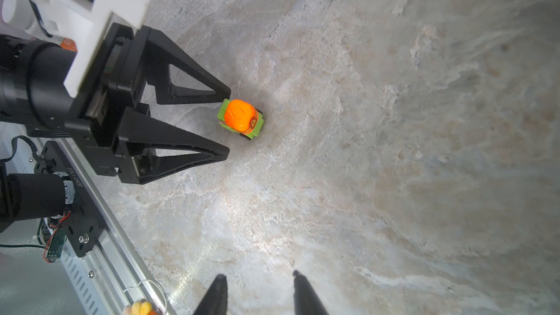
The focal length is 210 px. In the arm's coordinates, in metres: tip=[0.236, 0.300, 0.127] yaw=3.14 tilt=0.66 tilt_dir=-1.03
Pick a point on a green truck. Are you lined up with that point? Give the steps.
Green truck: pixel (239, 119)
Where the gripper would land if lowered straight down: (302, 233)
Error right in the image ≈ -0.048 m
Error up in the image ≈ 0.100 m
Image right, in the arm's axes = (cos(yaw), sin(yaw)) = (cos(3.14), sin(3.14)) = (-1.000, 0.002)
Image up, in the arm's axes = (-sin(yaw), cos(yaw)) = (-0.002, -1.000)
Move = error right × image right + error up × image up = -0.048 × (-1.000, 0.002) + 0.100 × (-0.002, -1.000) = (0.048, -0.100) m
New position = tip + move = (0.236, 0.300) + (0.048, -0.100) = (0.284, 0.200) m
Distance to move = √(0.048² + (-0.100)²) = 0.111 m
Lined up (within 0.02 m)? 0.111 ≥ 0.02, so no
